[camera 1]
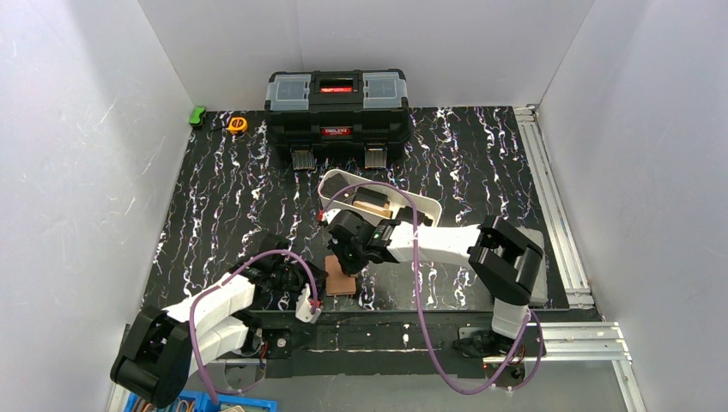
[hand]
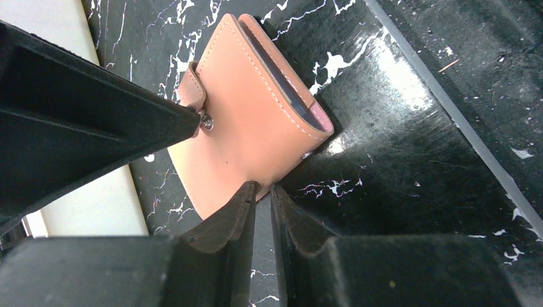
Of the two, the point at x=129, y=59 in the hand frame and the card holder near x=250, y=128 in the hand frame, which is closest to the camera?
card holder near x=250, y=128 in the hand frame

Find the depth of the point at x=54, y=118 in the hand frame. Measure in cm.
10.0

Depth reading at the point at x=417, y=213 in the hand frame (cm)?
10.6

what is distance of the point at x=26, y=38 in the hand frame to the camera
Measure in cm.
8.4

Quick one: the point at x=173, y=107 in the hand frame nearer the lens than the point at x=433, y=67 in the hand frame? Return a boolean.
false

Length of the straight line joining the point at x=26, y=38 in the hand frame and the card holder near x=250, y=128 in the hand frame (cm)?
8.5

